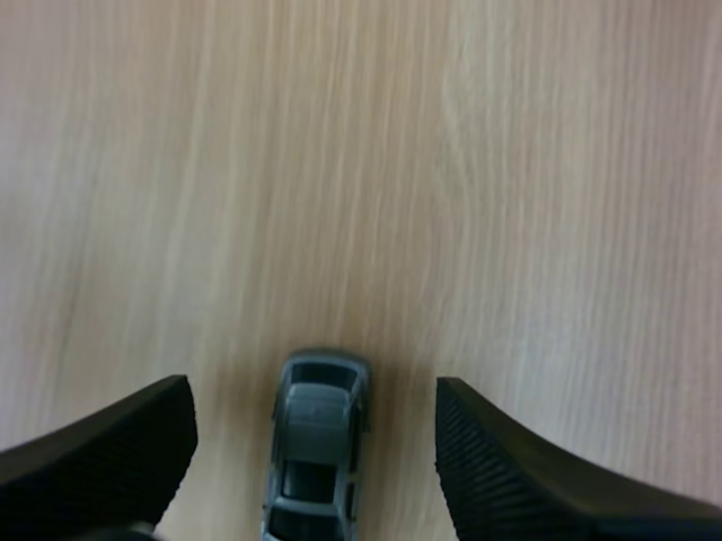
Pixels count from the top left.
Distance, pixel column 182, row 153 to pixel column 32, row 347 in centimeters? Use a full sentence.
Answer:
Between pixel column 182, row 153 and pixel column 32, row 347, the distance is 7.6 cm.
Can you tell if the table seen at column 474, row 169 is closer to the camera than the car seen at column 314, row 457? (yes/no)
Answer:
No.
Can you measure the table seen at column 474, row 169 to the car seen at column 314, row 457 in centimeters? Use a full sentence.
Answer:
The estimated distance from the car seen at column 314, row 457 to the table seen at column 474, row 169 is 9.5 cm.
